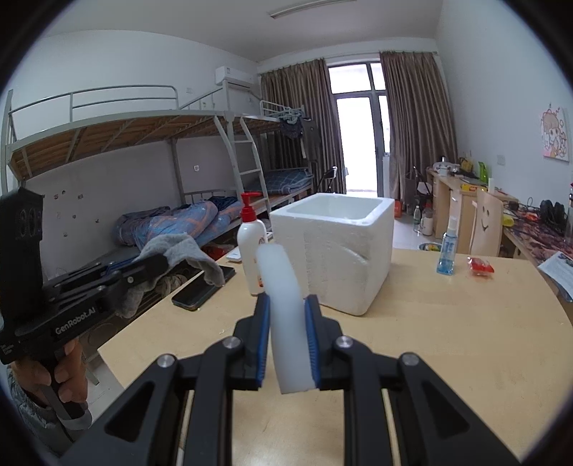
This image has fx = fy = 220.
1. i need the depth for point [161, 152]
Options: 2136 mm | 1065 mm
2136 mm
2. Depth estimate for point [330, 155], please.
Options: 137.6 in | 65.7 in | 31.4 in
137.6 in
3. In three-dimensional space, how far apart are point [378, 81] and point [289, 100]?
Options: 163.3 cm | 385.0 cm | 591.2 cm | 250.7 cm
163.3 cm
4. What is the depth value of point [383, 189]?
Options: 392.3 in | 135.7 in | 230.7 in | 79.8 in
135.7 in
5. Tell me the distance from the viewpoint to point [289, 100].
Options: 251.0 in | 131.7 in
131.7 in
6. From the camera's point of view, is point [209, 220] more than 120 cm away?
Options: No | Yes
Yes
